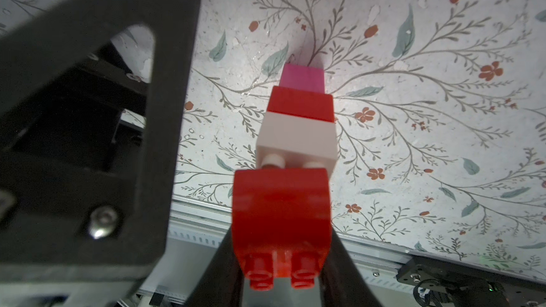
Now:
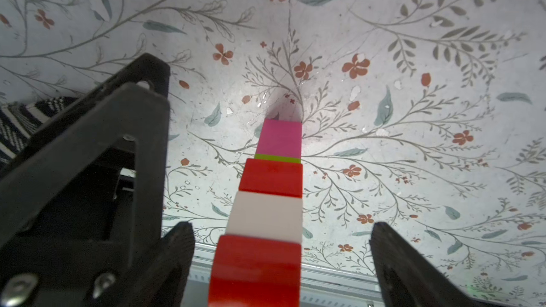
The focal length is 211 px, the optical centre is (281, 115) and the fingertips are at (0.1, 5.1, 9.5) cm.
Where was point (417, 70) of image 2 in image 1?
out of view
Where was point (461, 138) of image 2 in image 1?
[489, 72]
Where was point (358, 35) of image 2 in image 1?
out of view
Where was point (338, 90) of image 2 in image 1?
[355, 12]
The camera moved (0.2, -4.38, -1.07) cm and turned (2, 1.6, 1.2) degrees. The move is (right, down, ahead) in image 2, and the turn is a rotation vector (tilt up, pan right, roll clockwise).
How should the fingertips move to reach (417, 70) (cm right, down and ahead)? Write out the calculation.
Same point in image 1: out of view, so can't triangulate
Estimated depth ≈ 14.3 cm
Right of the camera ≈ 9.2 cm
Down from the camera ≈ -2.8 cm
From the fingertips = (right, down, depth) − fingertips = (9.2, -2.8, 14.3) − (0.1, 5.1, 9.5) = (9.1, -7.9, 4.8) cm
Between the fingers? no
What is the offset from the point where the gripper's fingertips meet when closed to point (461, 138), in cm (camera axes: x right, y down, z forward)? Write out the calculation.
Same point in image 1: (489, 72)
Lens distortion: small
Without the rotation = (489, 72) rotated by (-2, -1.6, -1.2) degrees = (476, 77)
Disparity in y = 77 − 138 = -61 px
Pixels from centre = 77 − 115 = -38 px
Depth = (focal length × move down − pixels from centre × move ahead) ÷ disparity = (211 × (-4.38) − (-38) × (-1.07)) ÷ (-61) = (-924.18 − 40.66) ÷ (-61) = -964.84 ÷ (-61) = 15.8 cm
Right of the camera = (x − centre x) × depth ÷ focal length = (461 − 281) × 15.8 ÷ 211 = 13.5 cm
Down from the camera = (y − centre y) × depth ÷ focal length = (138 − 115) × 15.8 ÷ 211 = 1.7 cm
From the fingertips = (right, down, depth) − fingertips = (13.5, 1.7, 15.8) − (0.1, 5.1, 9.5) = (13.4, -3.4, 6.3) cm
Between the fingers? no
